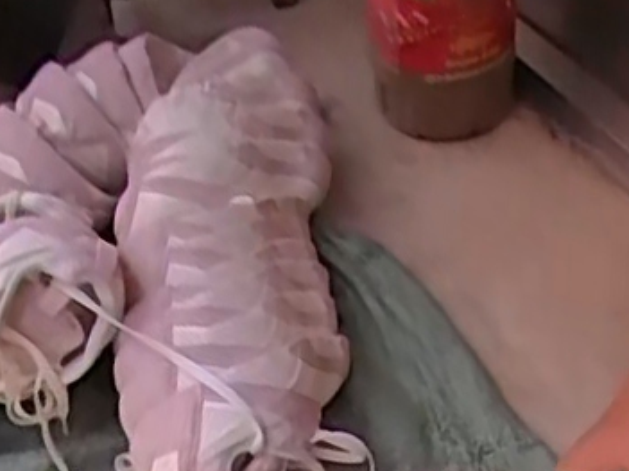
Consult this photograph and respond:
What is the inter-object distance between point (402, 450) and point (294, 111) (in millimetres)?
370

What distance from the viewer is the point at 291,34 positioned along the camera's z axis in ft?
4.473

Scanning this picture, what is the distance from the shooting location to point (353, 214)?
112.7cm

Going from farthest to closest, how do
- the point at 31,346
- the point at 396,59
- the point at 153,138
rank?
the point at 396,59, the point at 153,138, the point at 31,346

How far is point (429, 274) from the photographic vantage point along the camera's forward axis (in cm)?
102.2

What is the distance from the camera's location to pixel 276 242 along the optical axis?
936mm

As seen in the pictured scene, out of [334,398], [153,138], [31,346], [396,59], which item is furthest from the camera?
[396,59]

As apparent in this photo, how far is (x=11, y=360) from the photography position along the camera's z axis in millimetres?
821

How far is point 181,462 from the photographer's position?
0.770 meters

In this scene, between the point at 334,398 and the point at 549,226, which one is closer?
the point at 334,398

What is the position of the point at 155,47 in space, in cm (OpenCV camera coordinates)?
(-15.7, -18.6, 108.2)

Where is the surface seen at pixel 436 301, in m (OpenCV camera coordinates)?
(0.113, 0.062, 0.992)

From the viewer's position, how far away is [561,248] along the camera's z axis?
3.503 feet

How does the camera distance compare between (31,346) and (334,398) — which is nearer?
(31,346)

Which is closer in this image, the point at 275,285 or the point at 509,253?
the point at 275,285

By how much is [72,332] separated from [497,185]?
0.499 m

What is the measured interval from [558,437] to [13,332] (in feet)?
1.505

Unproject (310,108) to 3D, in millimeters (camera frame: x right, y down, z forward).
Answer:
(-3, -127, 1082)

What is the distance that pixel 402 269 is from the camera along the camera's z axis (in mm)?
1025

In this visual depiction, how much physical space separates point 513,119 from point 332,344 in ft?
1.438

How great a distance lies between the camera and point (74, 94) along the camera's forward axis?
1.018m

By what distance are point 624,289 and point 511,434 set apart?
23.6 centimetres

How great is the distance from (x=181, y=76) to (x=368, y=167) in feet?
0.756
